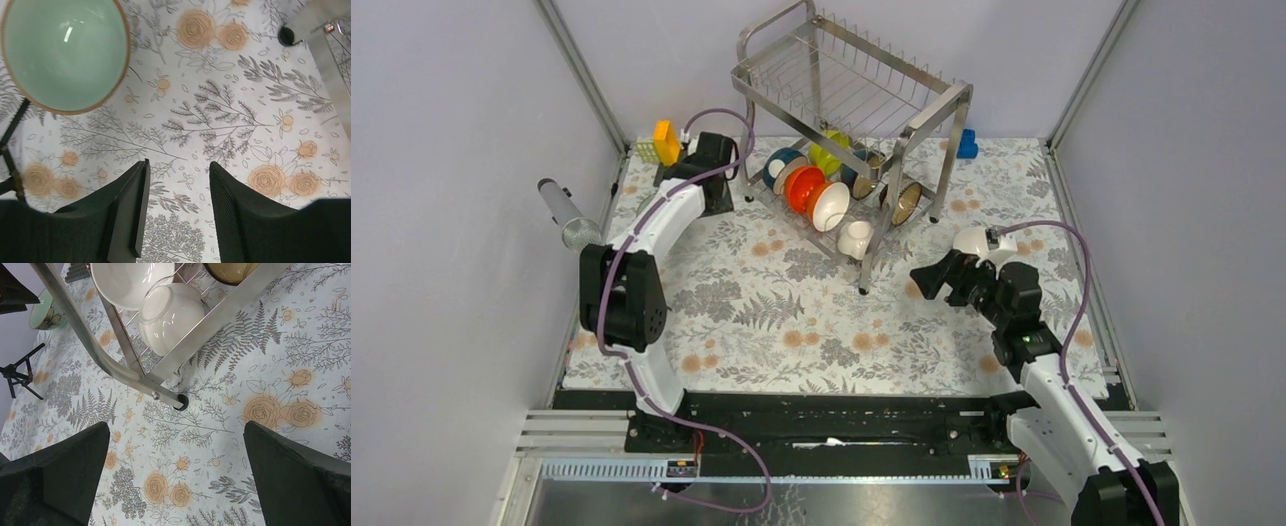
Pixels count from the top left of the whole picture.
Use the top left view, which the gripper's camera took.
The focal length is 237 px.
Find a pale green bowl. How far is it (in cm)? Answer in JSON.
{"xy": [65, 52], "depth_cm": 24.7}
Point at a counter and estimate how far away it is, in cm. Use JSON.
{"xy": [211, 109], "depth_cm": 25.7}
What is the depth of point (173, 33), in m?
0.25
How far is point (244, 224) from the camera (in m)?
0.06
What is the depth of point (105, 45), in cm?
24.5
